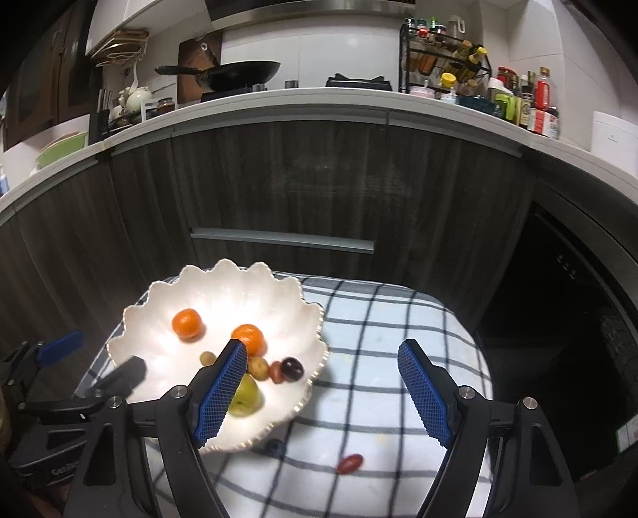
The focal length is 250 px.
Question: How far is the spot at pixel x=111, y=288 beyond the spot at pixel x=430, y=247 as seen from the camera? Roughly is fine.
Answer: Approx. 10 cm

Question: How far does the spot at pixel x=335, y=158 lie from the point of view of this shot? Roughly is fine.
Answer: Approx. 52 cm

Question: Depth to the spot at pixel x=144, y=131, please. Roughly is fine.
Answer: Approx. 50 cm

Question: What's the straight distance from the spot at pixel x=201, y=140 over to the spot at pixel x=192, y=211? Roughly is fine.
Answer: Approx. 23 cm

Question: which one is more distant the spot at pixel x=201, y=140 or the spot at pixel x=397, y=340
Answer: The spot at pixel x=201, y=140

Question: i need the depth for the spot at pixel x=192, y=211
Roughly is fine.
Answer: Approx. 67 cm

